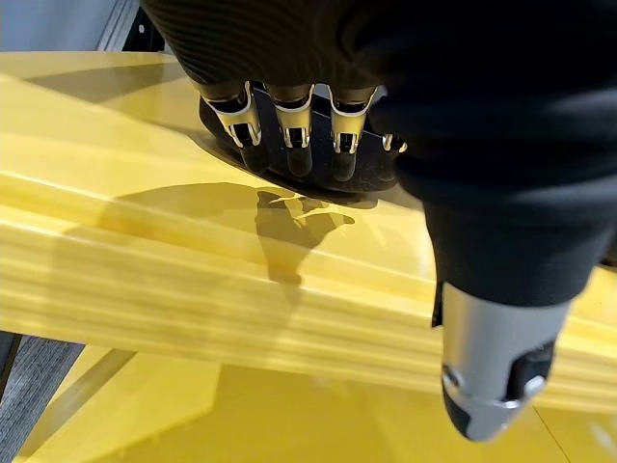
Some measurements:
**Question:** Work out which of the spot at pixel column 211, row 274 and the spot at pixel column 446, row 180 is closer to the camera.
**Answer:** the spot at pixel column 446, row 180

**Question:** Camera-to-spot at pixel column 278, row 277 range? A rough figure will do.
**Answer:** roughly 0.11 metres

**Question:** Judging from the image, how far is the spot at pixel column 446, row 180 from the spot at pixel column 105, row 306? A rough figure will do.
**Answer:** roughly 0.11 metres

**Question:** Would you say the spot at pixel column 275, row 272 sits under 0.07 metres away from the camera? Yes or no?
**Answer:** no

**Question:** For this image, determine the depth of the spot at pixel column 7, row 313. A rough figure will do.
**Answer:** roughly 0.10 metres

